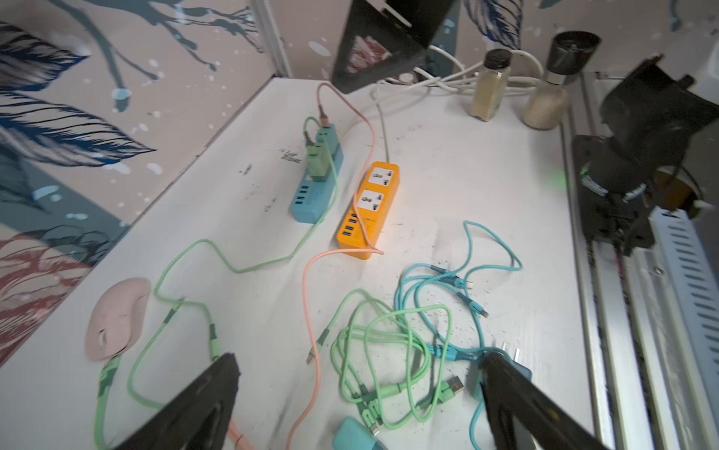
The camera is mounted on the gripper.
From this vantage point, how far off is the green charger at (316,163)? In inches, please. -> 15.5 inches
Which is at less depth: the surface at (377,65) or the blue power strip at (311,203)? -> the surface at (377,65)
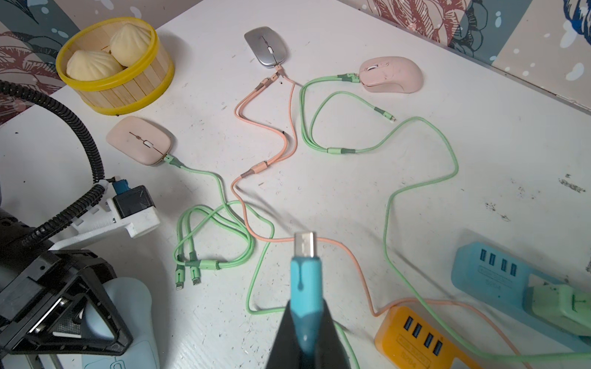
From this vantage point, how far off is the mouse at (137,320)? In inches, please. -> 10.6 inches
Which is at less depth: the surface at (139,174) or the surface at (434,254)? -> the surface at (434,254)
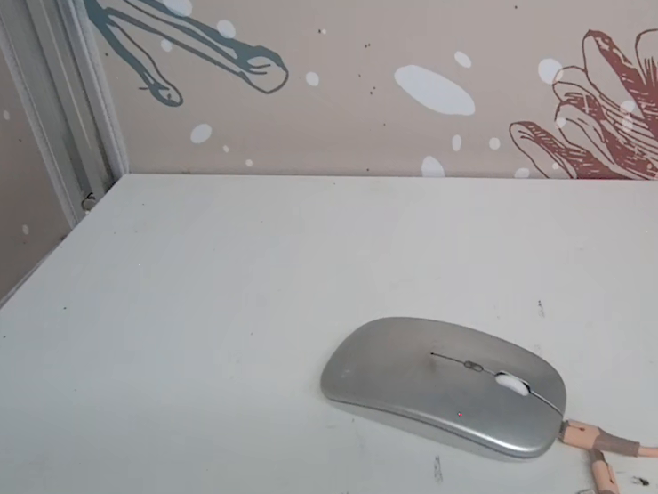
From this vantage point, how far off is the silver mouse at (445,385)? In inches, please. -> 9.9 inches
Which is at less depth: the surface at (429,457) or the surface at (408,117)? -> the surface at (429,457)
